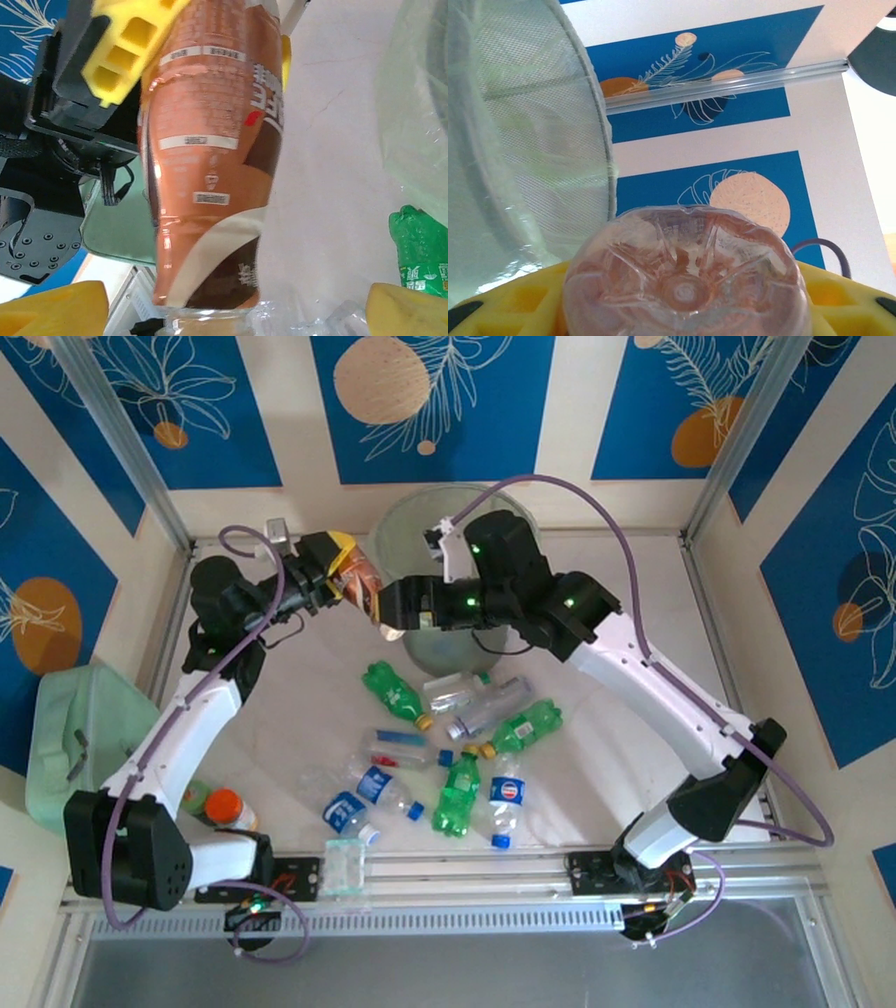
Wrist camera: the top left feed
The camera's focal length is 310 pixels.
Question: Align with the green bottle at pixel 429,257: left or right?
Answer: right

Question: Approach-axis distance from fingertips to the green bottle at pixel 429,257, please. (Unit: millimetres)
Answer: 183

